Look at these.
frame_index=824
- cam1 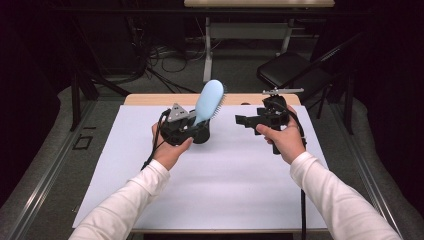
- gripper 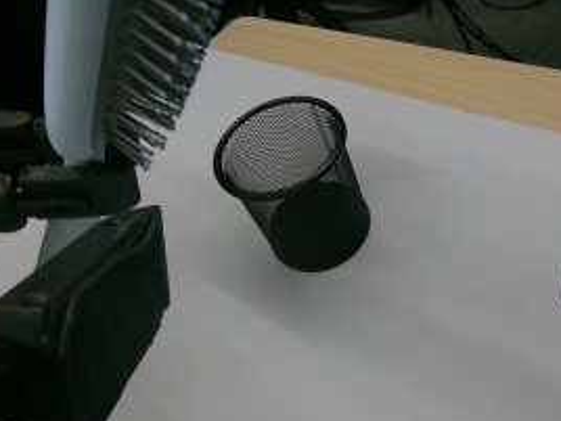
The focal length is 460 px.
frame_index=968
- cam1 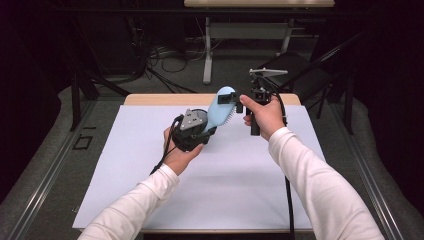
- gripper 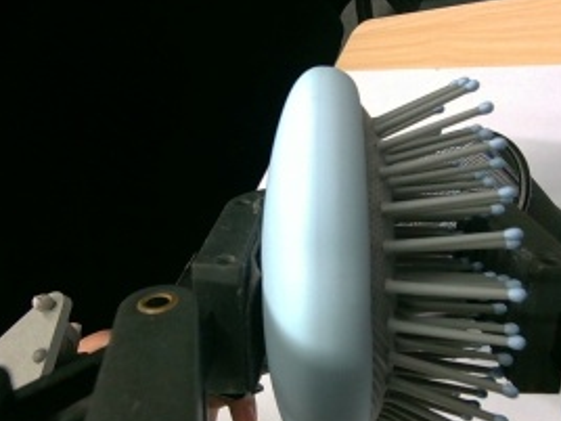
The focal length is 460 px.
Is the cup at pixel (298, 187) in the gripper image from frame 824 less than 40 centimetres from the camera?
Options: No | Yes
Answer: Yes
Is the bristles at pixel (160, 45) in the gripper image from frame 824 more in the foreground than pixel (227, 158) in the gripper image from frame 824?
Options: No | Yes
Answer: Yes
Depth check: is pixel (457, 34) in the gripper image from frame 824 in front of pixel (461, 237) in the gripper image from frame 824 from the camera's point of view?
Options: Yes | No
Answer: No
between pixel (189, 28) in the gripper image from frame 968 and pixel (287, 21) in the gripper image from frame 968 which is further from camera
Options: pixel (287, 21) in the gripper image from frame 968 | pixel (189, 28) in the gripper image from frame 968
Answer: pixel (287, 21) in the gripper image from frame 968
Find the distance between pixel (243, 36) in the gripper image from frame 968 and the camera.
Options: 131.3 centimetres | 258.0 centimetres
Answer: 131.3 centimetres
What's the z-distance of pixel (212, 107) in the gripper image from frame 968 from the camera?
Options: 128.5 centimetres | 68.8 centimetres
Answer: 128.5 centimetres
